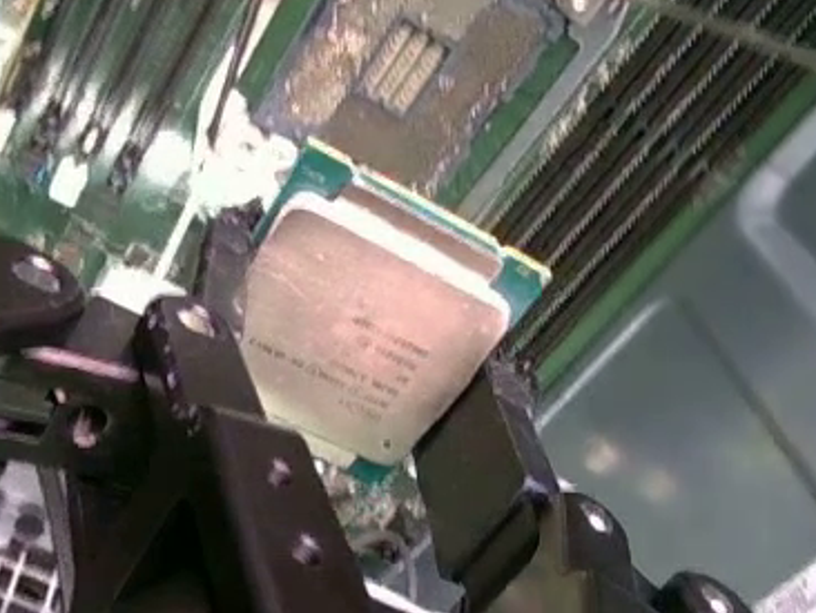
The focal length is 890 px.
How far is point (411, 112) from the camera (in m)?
0.21
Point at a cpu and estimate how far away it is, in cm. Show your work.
Position in the image: (377, 319)
Edge pixels: (253, 257), (470, 381)
Size in the image = sqrt((470 - 253)**2 + (381 - 257)**2) = 250 px
Physical size ~ 4.3 cm
Depth = focal length * physical size / size in the image = 890 * 4.3 / 250 = 15.3 cm
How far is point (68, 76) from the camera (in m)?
0.21
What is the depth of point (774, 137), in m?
0.22
